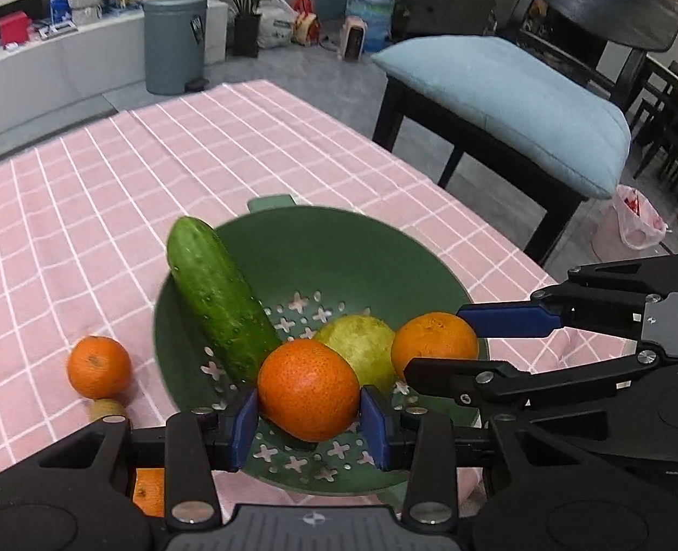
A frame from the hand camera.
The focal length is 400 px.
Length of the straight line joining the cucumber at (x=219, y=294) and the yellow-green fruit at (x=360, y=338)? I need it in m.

0.087 meters

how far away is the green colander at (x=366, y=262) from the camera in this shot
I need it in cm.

30.1 centimeters

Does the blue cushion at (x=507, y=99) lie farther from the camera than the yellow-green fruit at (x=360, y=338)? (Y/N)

Y

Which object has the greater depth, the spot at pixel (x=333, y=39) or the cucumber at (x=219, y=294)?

the spot at pixel (x=333, y=39)

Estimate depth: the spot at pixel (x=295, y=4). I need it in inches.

74.5 inches

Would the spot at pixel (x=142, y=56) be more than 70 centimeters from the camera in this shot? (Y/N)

Y

